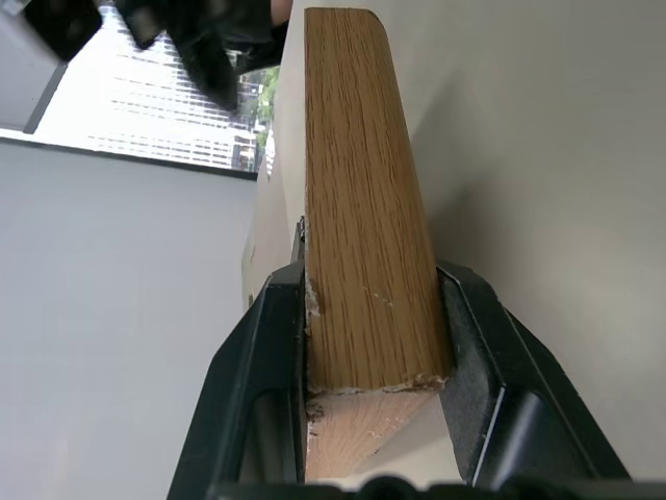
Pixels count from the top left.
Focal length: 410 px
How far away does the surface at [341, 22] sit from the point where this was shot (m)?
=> Maybe 0.126 meters.
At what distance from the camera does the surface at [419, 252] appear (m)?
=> Depth: 0.085 meters.
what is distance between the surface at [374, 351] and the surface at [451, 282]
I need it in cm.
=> Estimated: 2.1 centimeters.
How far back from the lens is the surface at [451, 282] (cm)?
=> Close to 8.0 centimeters.
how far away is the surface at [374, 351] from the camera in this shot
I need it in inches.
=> It's roughly 2.9 inches from the lens.
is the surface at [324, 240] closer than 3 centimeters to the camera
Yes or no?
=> no
